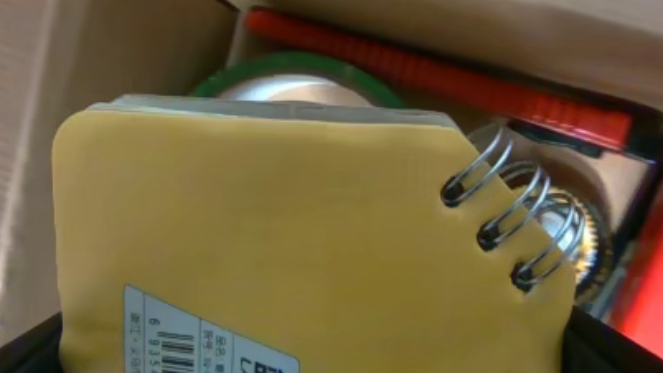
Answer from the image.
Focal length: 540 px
(1) How far is the spot at (602,71) from where the picture was taken?
[1] 19.3 cm
[2] 28.0 cm
[3] 13.3 cm
[4] 9.1 cm
Solution: [3] 13.3 cm
(2) Give me the difference in range between the spot at (597,124) and the spot at (210,261), the first being farther.
[1] 4.2 cm
[2] 16.3 cm
[3] 8.3 cm
[4] 2.1 cm
Solution: [3] 8.3 cm
(3) Please report the distance between the lens and the spot at (150,330).
[1] 22.2 cm
[2] 7.7 cm
[3] 13.1 cm
Solution: [2] 7.7 cm
(4) Where along the depth axis is the spot at (66,340), counting from the camera?
[1] 4.6 cm
[2] 8.0 cm
Solution: [2] 8.0 cm
(5) please estimate depth for the spot at (150,182)
[1] 20.4 cm
[2] 12.1 cm
[3] 7.2 cm
[4] 4.3 cm
Solution: [3] 7.2 cm
